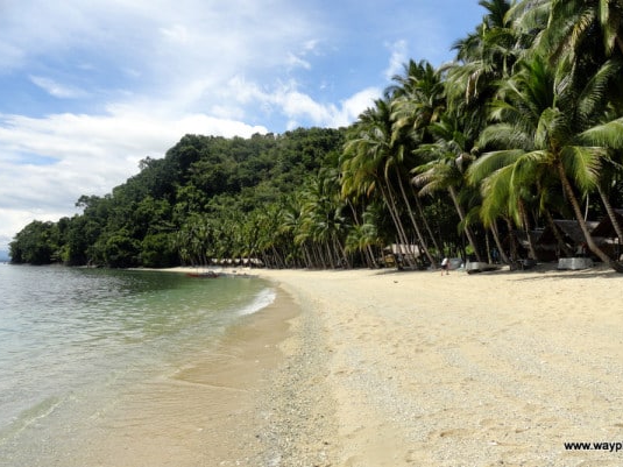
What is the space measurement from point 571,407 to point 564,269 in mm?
16540

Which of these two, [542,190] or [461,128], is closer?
[542,190]

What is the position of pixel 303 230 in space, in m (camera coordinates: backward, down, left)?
(-48.08, -0.38, 0.89)

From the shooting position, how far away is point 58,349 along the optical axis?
11149mm

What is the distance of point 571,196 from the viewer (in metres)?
15.8

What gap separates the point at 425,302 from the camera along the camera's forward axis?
14.0m

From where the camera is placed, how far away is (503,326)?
8.81 m

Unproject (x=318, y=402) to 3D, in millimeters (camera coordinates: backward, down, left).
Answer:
(-5718, 2226, -94)

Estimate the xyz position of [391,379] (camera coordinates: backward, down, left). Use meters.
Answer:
(-6.12, 2.06, -1.14)

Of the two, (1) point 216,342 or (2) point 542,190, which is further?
(2) point 542,190

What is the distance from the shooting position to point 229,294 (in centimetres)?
2766

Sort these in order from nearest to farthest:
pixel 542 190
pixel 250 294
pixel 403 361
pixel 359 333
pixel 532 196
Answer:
1. pixel 403 361
2. pixel 359 333
3. pixel 542 190
4. pixel 532 196
5. pixel 250 294

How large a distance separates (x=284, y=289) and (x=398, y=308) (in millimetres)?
16457

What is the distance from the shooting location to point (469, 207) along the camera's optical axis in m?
25.8

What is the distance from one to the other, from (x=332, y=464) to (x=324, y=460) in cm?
12

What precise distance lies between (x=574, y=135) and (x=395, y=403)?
15.3 m

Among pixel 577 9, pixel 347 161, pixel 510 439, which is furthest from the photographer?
pixel 347 161

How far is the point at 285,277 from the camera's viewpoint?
4326 cm

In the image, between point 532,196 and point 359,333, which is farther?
point 532,196

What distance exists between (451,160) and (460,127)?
371 centimetres

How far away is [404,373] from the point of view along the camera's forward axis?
6.30 meters

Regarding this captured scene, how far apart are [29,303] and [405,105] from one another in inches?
1011

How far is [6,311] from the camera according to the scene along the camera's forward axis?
67.8 feet
